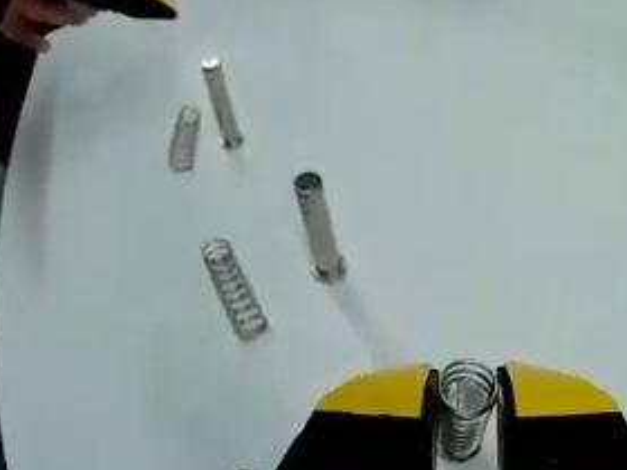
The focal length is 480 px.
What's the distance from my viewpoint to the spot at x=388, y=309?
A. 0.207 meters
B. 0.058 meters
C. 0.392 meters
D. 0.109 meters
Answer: A. 0.207 meters
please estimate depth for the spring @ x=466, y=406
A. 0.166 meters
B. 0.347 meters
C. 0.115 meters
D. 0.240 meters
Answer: C. 0.115 meters
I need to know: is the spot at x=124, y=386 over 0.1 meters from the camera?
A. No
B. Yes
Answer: B. Yes
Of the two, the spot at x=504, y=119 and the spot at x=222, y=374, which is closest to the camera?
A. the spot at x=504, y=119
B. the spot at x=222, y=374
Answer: B. the spot at x=222, y=374
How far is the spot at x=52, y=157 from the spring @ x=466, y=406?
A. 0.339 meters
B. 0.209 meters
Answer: A. 0.339 meters
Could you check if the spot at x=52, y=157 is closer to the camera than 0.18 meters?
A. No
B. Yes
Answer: A. No
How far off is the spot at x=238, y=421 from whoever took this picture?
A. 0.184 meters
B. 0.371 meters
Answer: A. 0.184 meters
